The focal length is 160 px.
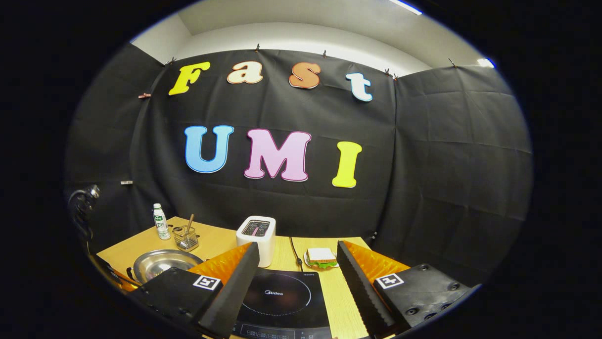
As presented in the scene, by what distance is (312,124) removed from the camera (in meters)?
0.95

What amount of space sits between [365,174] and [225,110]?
1.02m

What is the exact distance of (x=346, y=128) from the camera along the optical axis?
0.97m

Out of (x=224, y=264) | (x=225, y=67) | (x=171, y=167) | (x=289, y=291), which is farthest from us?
(x=225, y=67)

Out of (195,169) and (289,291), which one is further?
(195,169)

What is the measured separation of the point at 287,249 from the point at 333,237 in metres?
0.43

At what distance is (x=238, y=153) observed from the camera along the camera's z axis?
0.89 meters

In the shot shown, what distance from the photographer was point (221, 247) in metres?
0.59

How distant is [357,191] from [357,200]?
0.07 metres

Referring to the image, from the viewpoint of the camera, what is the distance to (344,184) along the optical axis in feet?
3.18

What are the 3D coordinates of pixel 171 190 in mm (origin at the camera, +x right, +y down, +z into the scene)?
(-814, 143, 751)

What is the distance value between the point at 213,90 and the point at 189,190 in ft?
2.54

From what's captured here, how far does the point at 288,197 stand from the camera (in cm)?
93.1

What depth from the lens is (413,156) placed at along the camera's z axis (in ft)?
2.93

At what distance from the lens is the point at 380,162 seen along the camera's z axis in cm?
100.4

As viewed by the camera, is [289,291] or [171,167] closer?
[289,291]

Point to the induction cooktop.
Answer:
(279, 305)

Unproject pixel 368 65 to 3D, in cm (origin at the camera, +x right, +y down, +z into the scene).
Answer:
(62.7, -109.4, 107.0)
